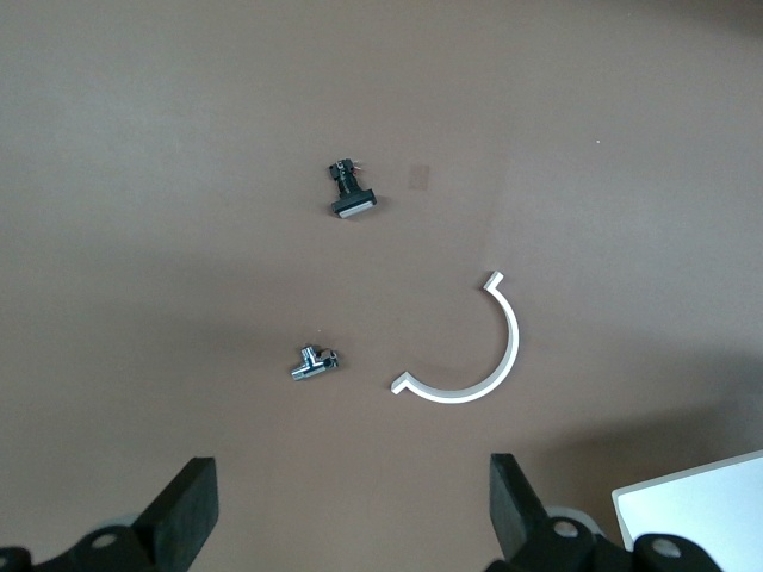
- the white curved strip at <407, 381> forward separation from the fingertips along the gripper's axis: 393 mm.
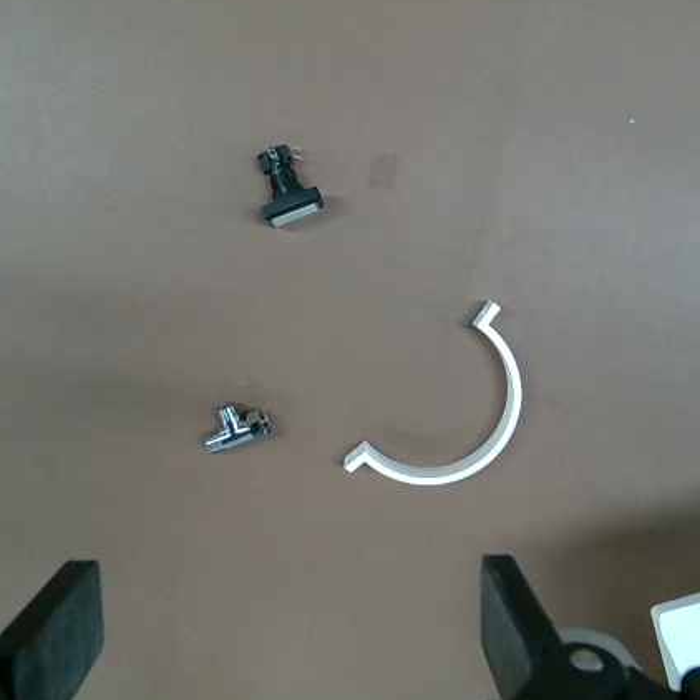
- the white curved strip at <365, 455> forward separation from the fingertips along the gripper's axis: 393 mm.
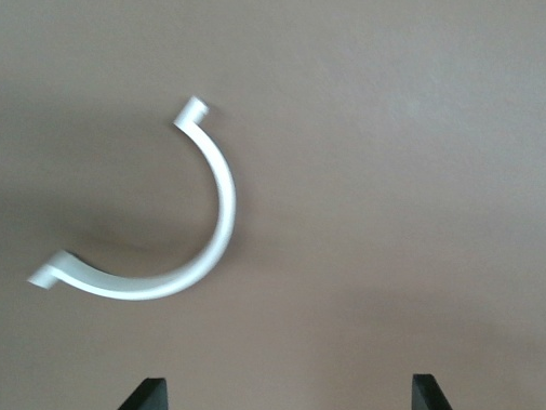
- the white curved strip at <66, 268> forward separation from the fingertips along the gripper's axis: 167 mm.
